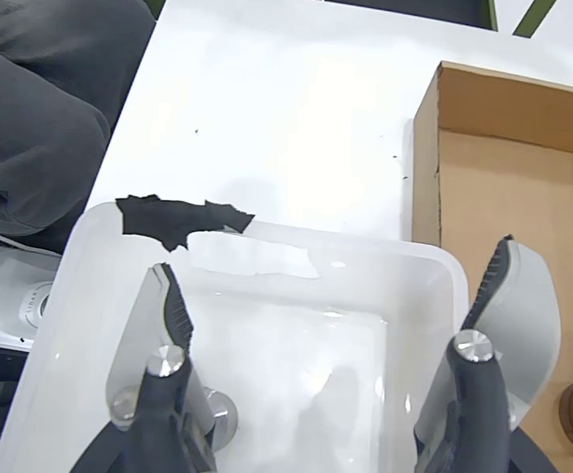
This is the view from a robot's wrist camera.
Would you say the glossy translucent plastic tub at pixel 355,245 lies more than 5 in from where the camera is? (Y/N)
Y

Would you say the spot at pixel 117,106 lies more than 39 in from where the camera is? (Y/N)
N

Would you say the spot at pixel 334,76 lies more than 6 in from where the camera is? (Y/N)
Y

